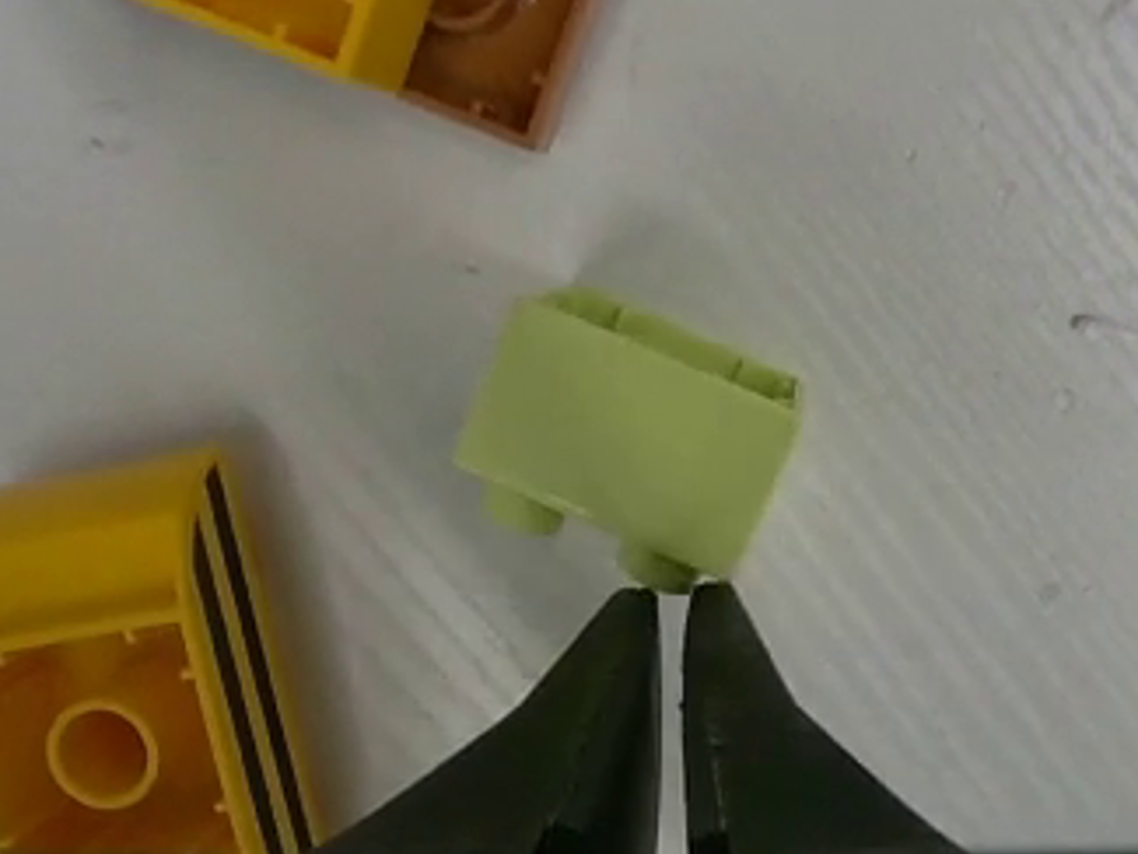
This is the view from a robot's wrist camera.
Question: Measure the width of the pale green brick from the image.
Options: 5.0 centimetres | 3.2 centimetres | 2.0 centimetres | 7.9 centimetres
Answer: 3.2 centimetres

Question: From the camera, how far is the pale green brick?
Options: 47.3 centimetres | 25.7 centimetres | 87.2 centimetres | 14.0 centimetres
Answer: 14.0 centimetres

